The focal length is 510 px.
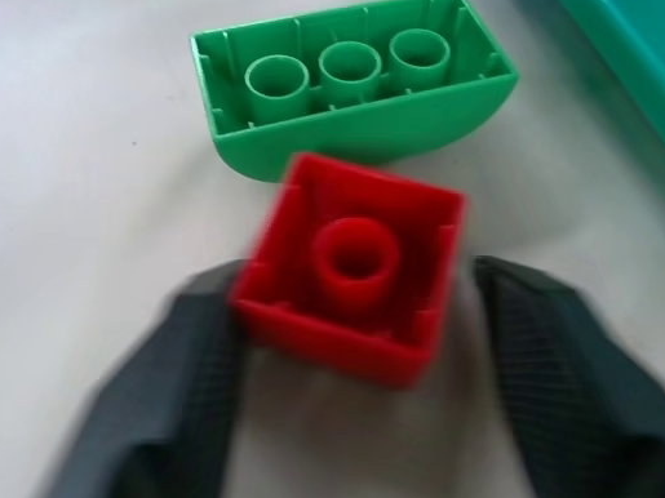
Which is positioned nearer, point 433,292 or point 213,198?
point 433,292

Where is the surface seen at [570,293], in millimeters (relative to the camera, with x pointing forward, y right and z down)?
(83, 39, 7)

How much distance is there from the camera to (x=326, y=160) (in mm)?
94

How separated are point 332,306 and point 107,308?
4.7 centimetres

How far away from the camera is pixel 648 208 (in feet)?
0.363

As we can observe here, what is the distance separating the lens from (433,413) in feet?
0.298

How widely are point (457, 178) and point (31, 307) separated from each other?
9.5 centimetres

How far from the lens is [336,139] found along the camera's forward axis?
10.0cm

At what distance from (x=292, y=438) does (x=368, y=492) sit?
0.015 metres

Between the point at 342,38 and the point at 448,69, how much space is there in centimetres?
2.5

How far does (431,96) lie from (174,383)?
6.7 cm

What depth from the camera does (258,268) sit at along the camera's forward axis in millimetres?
85

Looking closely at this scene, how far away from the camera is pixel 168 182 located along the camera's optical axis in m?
0.120

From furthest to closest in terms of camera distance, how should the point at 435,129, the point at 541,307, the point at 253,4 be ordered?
the point at 253,4 → the point at 435,129 → the point at 541,307

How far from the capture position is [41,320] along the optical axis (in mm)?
104

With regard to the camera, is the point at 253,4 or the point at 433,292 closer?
the point at 433,292

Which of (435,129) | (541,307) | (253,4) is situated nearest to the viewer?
(541,307)

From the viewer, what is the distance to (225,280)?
8.9 centimetres

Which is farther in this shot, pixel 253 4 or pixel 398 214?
pixel 253 4

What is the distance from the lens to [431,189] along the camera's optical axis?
0.296 ft

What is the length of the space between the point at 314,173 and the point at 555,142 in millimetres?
62

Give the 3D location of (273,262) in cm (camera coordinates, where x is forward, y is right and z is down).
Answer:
(9.0, -1.0, 0.2)

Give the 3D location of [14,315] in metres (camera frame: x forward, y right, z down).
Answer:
(0.105, -0.065, 0.014)
